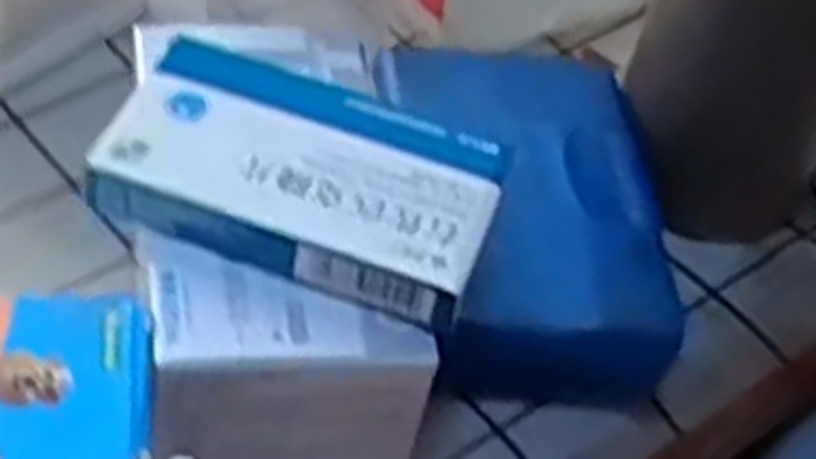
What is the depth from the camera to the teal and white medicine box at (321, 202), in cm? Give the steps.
Edges: (117, 111), (485, 240)
Actual size across the view ≈ 10.3 cm
Apparent size = √((485 − 117)² + (240 − 111)²) = 390 px
Focal length ≈ 1340 px
Depth = focal length × actual size / apparent size = 1340 × 10.3 / 390 = 35.4 cm
